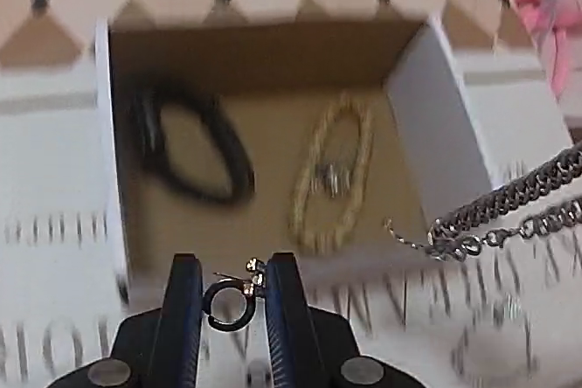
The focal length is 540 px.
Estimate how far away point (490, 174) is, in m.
0.238
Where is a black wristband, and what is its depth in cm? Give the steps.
Location: (145, 105)
Endpoints: (161, 82), (213, 203)
Size in pixels = √((213 − 161)² + (203 − 82)²) = 132 px
Real size ≈ 7.2 cm
Distance from the camera = focal length × real size ÷ size in pixels = 540 × 7.2 ÷ 132 = 29.5 cm
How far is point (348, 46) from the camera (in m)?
0.294
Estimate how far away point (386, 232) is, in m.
0.293
